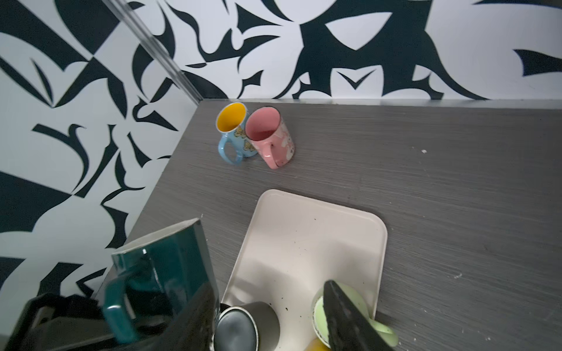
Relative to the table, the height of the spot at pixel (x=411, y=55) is 84mm.
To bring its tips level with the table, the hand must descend 318mm.
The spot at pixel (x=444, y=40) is 107mm above the table.
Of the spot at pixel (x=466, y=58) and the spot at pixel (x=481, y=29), the spot at pixel (x=466, y=58) is lower.
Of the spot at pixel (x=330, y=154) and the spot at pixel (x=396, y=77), the spot at pixel (x=330, y=154) is lower.
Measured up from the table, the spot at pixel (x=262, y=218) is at 0mm.
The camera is 417mm above the table.
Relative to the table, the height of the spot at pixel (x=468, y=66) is 53mm.
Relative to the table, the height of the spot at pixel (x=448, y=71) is 47mm.
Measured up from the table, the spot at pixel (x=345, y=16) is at 172mm.
